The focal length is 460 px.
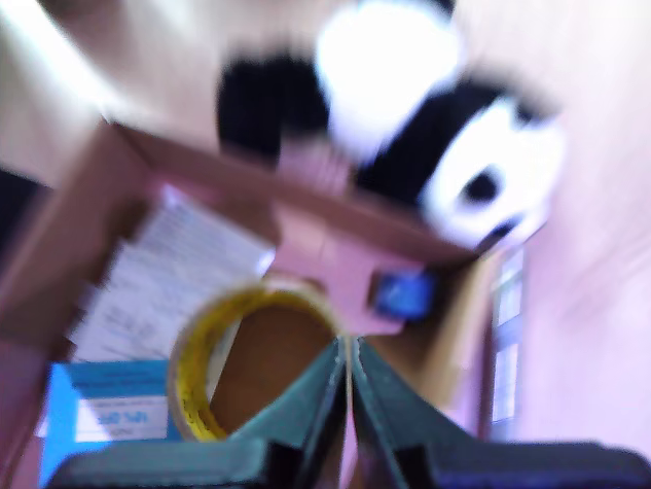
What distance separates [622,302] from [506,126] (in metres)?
0.124

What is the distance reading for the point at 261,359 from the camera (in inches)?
10.24

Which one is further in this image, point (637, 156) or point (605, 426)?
point (637, 156)

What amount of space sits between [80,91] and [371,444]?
1.045ft

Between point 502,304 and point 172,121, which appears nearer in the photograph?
point 502,304

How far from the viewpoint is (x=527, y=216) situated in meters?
0.249

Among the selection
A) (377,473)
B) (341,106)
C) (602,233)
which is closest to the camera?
(377,473)

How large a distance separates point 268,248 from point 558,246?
0.564 ft

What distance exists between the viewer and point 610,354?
25.4cm

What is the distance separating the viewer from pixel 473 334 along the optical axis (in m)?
0.194

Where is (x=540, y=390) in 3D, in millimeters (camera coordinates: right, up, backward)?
(117, -80, -251)

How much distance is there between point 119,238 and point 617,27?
35.2 centimetres

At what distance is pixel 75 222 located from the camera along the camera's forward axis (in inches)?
9.40

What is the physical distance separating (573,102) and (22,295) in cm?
33.2

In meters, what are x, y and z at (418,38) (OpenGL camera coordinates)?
(0.048, 0.107, -0.245)

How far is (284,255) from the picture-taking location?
10.88 inches

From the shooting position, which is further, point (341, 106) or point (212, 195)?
point (212, 195)

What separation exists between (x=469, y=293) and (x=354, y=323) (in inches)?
3.17

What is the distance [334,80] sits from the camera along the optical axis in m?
0.238

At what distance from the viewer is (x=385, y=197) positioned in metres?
0.254

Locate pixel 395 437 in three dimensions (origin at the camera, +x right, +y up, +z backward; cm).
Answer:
(1.2, -3.3, -7.9)

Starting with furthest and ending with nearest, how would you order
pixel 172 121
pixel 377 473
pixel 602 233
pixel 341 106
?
pixel 172 121 → pixel 602 233 → pixel 341 106 → pixel 377 473

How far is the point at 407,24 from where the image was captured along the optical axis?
247 millimetres
